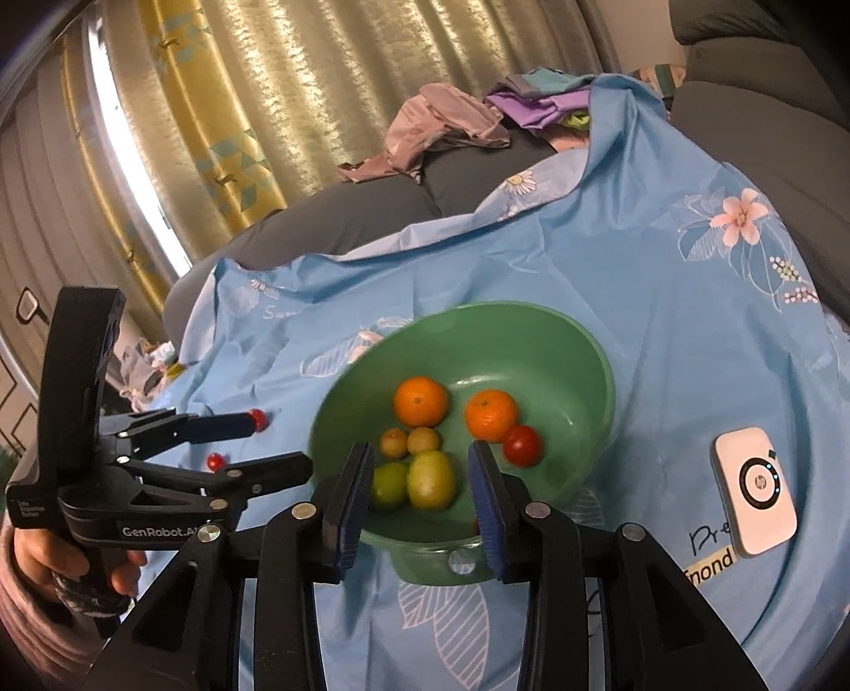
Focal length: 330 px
nearer of the small red tomato located at (520, 445) and the cloth located at (441, 118)	small red tomato
nearer of the yellow-green fruit located at (432, 483) and the round green plastic bowl located at (529, 351)	yellow-green fruit
the yellow-green fruit located at (432, 483) breadth (cm)	3.4
the yellow-green fruit located at (432, 483) to the cloth located at (441, 118) straight line (cm)	62.3
